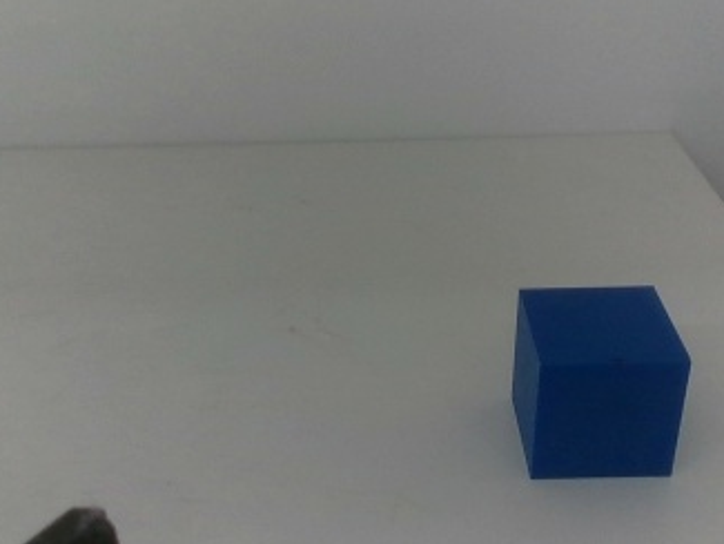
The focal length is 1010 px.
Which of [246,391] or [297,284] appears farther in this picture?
[297,284]

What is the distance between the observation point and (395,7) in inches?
23.84

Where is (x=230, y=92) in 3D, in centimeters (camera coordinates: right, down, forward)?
(-8.1, -11.1, 63.0)

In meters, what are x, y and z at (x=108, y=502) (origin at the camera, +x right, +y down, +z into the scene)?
(-0.090, 0.082, 0.357)

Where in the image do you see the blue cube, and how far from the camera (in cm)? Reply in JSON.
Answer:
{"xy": [600, 380], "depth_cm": 33.9}

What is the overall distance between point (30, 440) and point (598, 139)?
0.404m

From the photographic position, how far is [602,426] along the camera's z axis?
34.8cm

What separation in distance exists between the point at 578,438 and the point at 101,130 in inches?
15.86

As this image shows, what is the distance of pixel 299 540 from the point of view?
33.9cm

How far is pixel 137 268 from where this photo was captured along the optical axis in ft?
1.649

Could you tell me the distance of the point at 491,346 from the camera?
437mm

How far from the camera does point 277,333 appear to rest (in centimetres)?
45.0

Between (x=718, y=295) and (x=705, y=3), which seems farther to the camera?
(x=705, y=3)

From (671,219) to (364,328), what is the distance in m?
0.197

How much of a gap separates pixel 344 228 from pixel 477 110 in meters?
0.150

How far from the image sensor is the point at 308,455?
1.234ft

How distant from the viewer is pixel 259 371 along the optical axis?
425 mm

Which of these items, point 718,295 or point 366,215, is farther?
point 366,215
